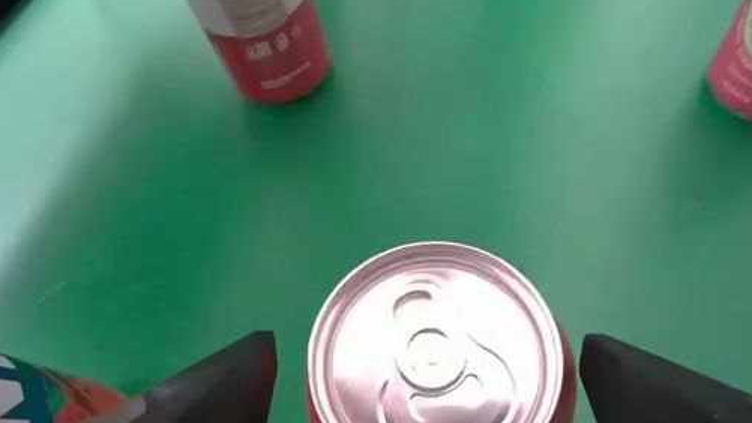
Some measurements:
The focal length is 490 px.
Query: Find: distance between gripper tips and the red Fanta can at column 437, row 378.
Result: About 0.010m.
